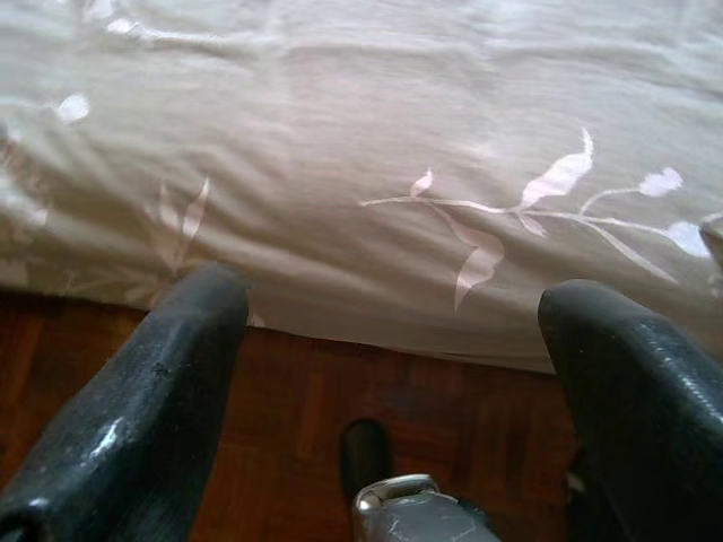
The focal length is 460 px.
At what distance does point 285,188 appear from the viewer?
0.937 feet

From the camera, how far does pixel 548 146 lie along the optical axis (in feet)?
0.92

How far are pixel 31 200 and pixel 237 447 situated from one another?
487 millimetres

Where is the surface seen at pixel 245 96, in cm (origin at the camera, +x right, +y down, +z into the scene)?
(-7.4, -11.2, 29.2)

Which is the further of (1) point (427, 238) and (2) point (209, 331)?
(1) point (427, 238)

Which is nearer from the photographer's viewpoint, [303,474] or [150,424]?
[150,424]

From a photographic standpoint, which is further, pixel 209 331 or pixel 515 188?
pixel 515 188

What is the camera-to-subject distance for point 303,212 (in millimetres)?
287

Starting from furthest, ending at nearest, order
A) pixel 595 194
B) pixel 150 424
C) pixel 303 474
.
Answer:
pixel 303 474 > pixel 595 194 > pixel 150 424

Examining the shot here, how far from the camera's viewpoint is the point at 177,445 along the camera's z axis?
64mm

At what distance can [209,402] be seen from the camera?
0.07 m

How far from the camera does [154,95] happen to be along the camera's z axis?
0.29 meters

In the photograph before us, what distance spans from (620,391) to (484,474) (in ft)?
2.21

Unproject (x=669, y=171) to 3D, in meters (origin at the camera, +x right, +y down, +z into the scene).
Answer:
(0.191, -0.061, 0.276)

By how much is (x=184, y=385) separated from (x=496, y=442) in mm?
694

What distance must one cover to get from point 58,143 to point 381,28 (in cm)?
22.2

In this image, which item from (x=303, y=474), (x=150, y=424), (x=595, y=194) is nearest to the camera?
(x=150, y=424)

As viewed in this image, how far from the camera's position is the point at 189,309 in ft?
0.25

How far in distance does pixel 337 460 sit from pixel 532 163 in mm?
540

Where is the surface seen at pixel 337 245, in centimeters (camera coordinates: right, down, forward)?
(-1.5, -1.6, 29.2)

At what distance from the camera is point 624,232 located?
272mm

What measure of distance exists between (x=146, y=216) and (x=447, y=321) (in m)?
0.21

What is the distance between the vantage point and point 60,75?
0.972 ft
